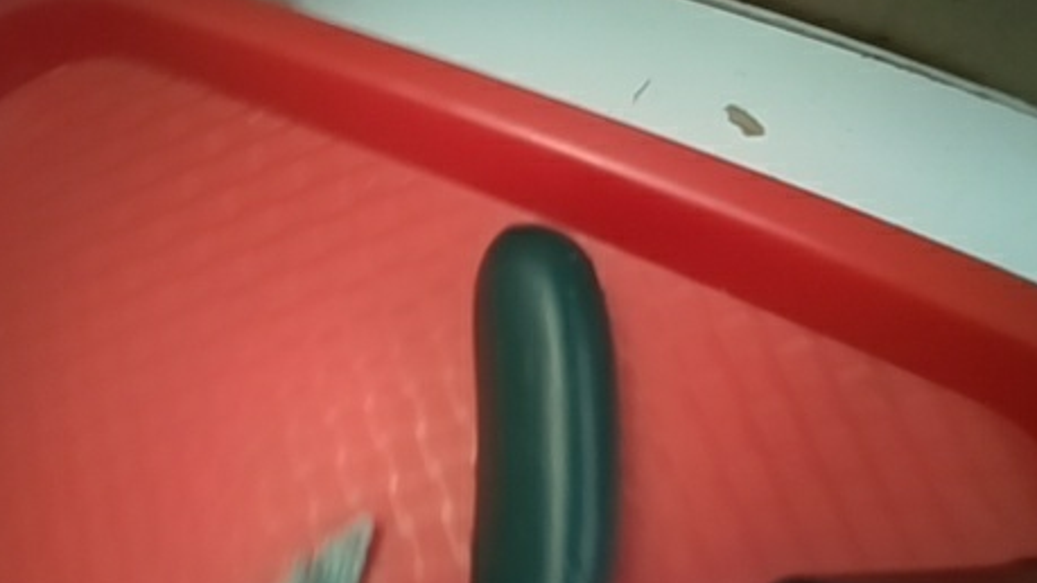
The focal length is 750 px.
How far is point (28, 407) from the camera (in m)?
0.16
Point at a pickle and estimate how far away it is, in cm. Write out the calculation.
Position in the image: (543, 446)
Edges: (478, 445), (618, 447)
Apparent size = sqrt((618 - 478)^2 + (447 - 445)^2) = 140 px
Real size: about 2.4 cm
Depth = focal length * real size / apparent size = 750 * 2.4 / 140 = 12.9 cm
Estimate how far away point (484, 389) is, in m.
0.14
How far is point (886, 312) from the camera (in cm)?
13.0
